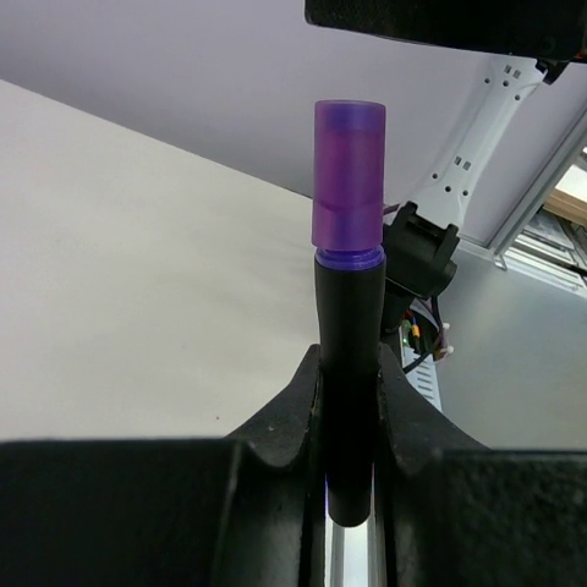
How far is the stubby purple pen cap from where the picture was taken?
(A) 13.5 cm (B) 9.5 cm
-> B
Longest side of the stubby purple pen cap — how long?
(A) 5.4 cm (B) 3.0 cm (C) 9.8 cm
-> B
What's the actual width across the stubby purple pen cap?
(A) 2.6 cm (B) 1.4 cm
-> B
